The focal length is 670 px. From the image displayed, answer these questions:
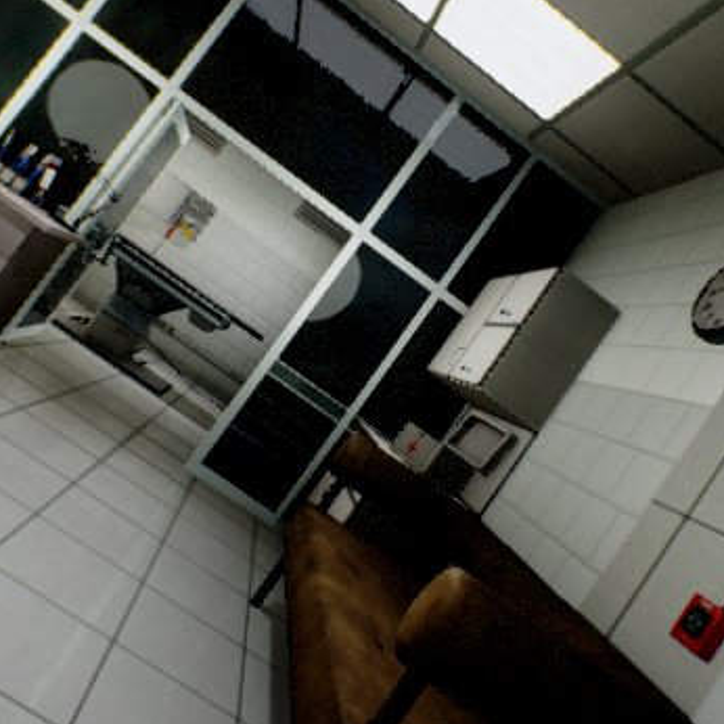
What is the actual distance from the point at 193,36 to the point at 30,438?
9.39ft

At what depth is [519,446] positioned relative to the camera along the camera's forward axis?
12.0 ft

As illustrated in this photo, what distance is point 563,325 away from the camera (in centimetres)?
359

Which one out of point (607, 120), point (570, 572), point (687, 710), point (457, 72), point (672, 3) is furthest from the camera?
point (457, 72)

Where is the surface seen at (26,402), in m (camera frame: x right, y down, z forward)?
(-1.85, 0.22, 3.72)

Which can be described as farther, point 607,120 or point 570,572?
point 607,120

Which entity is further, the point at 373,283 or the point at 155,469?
the point at 373,283

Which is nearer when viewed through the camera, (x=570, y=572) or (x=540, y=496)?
(x=570, y=572)

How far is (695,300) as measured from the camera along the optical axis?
2.91 metres

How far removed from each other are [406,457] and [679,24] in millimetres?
2485

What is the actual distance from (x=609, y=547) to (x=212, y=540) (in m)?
2.11

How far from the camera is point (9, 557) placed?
2.29 meters

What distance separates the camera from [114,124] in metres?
4.42

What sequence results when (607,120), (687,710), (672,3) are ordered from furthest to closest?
(607,120), (672,3), (687,710)

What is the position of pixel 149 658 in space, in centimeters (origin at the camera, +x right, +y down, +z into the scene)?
(-72, 99, 231)

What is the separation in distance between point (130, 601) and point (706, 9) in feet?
11.0

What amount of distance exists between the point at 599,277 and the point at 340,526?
2308 mm

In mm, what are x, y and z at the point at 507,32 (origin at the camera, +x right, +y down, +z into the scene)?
(837, -1901, 3760)

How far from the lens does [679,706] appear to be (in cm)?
187

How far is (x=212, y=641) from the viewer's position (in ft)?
8.86

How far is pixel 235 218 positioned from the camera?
26.4 feet

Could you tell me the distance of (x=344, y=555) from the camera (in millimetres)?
2832

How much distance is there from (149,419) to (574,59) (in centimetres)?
382
